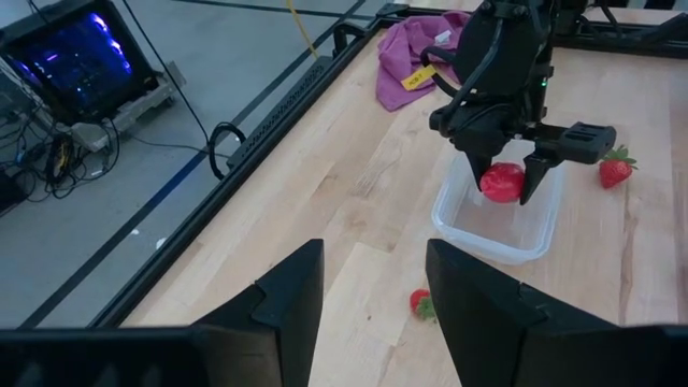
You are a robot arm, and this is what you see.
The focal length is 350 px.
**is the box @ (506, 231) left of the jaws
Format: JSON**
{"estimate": false}

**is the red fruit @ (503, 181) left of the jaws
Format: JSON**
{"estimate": false}

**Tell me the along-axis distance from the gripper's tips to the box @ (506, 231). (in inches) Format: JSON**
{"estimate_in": 11.0}

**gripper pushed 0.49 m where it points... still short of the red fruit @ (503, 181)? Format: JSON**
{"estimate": false}

